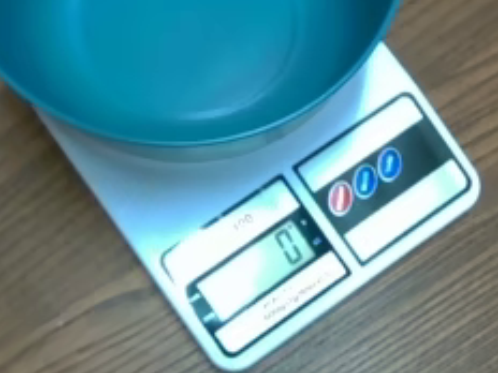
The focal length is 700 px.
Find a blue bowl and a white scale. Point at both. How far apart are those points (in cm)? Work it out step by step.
Blue bowl: at (174, 20), depth ≈ 30.8 cm
White scale: at (265, 230), depth ≈ 31.4 cm
Difference across the image ≈ 10.1 cm
Depth difference = 31.4 - 30.8 = 0.6 cm
Straight-line distance = √(difference across the image² + depth difference²) = √(10.1² + 0.6²) = 10.1 cm
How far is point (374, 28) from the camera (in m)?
0.251
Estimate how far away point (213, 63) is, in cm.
30.8
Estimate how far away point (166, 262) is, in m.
0.307
